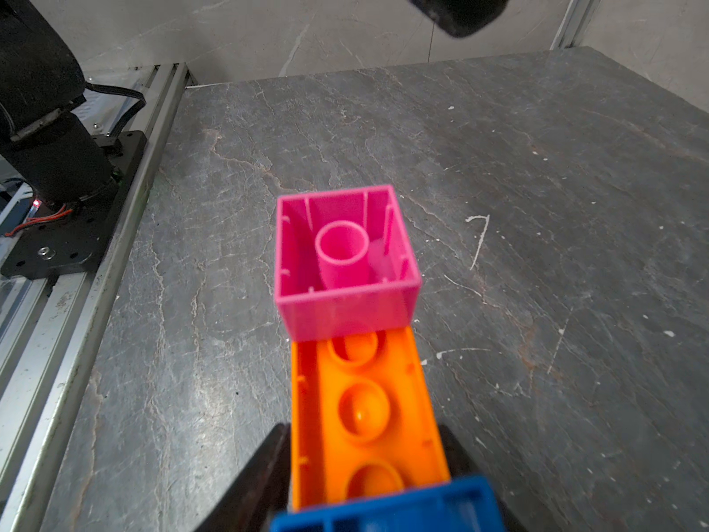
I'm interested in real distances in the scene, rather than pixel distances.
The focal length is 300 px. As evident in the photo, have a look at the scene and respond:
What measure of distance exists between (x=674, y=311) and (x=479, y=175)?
19.4 centimetres

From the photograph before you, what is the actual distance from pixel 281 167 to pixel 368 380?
1.009 feet

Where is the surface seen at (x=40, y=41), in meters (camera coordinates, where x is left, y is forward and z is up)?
(0.227, 0.226, 0.152)

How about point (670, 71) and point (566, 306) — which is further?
point (670, 71)

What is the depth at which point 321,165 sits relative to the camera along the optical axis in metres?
0.340

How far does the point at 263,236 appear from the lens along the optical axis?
27.9cm

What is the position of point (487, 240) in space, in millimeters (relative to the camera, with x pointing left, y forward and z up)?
(-121, 266, 21)

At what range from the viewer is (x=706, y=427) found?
17.5cm

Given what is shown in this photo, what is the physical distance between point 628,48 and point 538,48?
0.156m

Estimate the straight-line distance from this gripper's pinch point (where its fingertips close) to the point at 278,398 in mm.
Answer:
119

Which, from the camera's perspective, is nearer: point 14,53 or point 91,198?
point 14,53

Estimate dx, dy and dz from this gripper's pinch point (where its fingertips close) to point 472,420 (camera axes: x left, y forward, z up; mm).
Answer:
(-69, 88, -39)

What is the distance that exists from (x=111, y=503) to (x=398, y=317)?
20.4cm

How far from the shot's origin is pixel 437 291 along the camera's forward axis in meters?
0.238

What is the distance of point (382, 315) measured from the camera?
7.4cm

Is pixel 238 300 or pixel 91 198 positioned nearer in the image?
pixel 238 300

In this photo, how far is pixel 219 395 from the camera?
0.656 ft

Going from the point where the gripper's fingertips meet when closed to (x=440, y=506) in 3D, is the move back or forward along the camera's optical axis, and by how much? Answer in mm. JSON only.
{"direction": "back", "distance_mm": 38}

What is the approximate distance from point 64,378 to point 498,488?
28.6cm

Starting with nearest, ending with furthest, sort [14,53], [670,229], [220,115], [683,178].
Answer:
[14,53], [670,229], [683,178], [220,115]

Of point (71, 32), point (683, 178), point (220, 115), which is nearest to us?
point (683, 178)

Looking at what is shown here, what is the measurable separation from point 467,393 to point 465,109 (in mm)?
355

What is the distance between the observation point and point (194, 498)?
0.169 metres

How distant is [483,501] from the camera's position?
0.061 m

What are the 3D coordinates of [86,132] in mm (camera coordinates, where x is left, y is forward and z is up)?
(241, 279, 112)

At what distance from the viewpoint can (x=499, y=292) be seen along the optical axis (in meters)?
0.235

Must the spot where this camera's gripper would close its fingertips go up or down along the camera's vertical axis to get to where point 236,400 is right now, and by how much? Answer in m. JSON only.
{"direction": "down", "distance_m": 0.031}
